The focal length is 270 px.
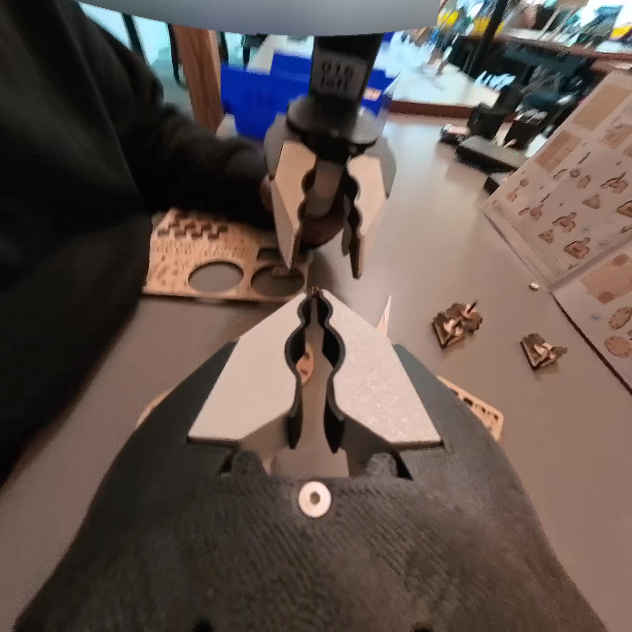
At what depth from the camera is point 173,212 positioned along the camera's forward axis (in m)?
0.33

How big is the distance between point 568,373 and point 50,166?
1.432ft

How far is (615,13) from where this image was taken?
2.90 metres

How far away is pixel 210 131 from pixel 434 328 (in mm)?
347

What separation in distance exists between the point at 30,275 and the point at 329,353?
21.0 centimetres

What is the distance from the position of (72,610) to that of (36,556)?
16.5 centimetres

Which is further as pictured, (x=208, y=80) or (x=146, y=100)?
(x=208, y=80)

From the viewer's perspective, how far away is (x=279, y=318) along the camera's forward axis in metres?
0.11

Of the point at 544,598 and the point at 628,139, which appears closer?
the point at 544,598

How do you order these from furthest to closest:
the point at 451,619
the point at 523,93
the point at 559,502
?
the point at 523,93 → the point at 559,502 → the point at 451,619

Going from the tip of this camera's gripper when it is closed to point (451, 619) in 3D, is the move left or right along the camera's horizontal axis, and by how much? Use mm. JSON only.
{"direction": "right", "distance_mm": 19}

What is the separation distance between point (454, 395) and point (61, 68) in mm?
346

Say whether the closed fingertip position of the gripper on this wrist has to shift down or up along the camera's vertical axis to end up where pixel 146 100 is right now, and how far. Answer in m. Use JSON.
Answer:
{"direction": "up", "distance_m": 0.230}

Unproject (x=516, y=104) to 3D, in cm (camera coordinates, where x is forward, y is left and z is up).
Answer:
(56.6, -42.9, 45.1)

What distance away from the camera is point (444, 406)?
7.2 centimetres

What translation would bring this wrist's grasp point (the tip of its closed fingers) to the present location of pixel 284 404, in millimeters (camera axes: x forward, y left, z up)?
(-80, 9, -38)

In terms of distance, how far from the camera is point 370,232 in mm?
171

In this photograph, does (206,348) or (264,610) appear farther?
(206,348)

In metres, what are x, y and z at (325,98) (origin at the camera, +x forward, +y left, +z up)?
(0.213, -0.007, 0.174)

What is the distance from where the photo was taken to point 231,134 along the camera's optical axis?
20.17 inches

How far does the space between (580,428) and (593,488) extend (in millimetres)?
41

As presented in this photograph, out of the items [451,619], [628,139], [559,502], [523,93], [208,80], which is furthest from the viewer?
[208,80]

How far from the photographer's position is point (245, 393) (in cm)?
7.6

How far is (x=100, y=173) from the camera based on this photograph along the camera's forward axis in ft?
0.76

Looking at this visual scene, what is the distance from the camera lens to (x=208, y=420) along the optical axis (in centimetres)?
6.8

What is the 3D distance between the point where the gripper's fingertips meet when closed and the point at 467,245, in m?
0.28

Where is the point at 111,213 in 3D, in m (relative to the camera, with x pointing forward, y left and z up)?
(0.247, 0.191, 0.096)
